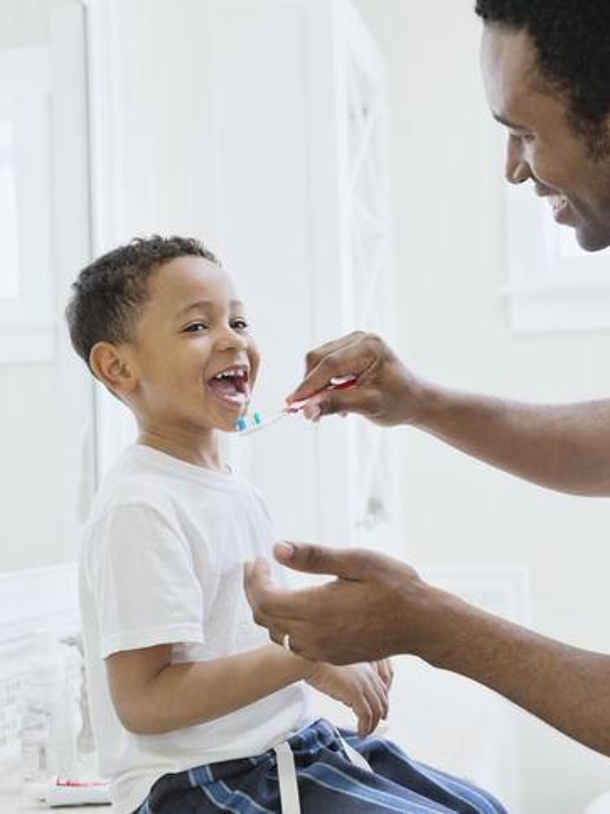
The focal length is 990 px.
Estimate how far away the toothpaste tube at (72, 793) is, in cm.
135.0
